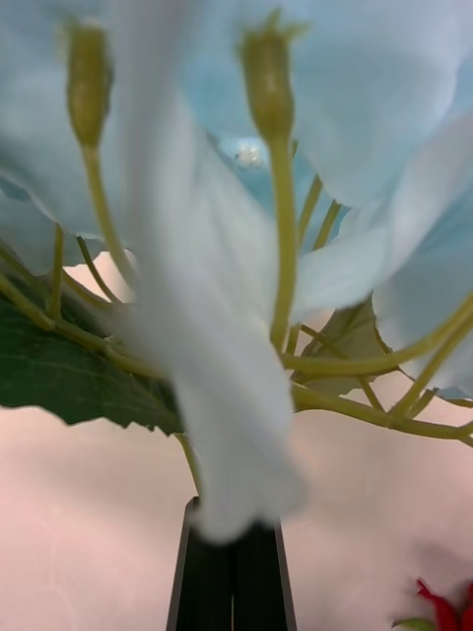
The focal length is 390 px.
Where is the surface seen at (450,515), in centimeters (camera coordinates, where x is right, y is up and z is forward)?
(10.6, -9.8, 18.8)

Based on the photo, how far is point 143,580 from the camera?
0.183 m

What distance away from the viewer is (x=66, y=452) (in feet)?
0.629

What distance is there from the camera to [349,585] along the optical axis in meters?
0.183

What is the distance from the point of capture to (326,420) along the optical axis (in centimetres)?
19.4

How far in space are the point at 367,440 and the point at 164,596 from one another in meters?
0.124

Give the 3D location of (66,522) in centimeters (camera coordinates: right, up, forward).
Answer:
(-8.2, -10.1, 18.7)

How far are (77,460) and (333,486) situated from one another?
0.128m

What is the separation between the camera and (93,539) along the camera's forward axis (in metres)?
0.186

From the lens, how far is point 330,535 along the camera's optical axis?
0.612 feet

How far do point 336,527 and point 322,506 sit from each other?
12 millimetres

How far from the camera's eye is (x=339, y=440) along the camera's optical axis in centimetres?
19.3

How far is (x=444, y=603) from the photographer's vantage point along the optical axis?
0.182 meters

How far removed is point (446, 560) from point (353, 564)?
1.79 inches

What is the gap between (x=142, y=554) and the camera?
0.185m

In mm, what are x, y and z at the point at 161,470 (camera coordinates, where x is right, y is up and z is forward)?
(-36, -77, 191)

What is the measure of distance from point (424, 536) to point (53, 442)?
189 millimetres

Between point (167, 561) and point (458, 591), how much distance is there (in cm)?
14.0
